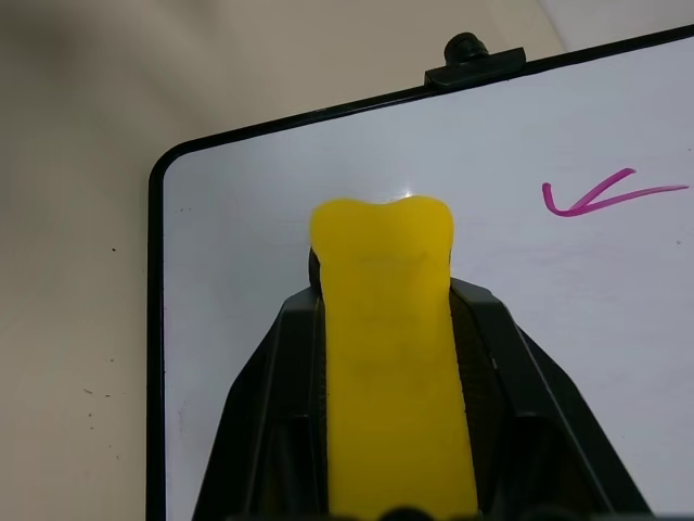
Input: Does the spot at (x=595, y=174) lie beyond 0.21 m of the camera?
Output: nope
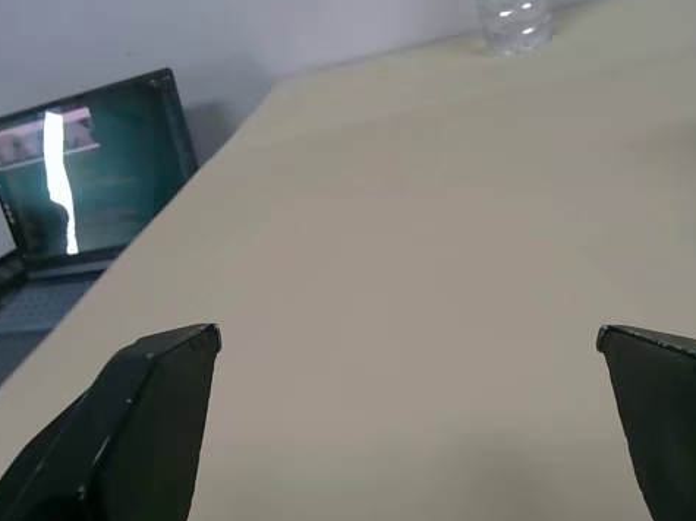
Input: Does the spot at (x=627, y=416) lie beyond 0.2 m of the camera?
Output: nope
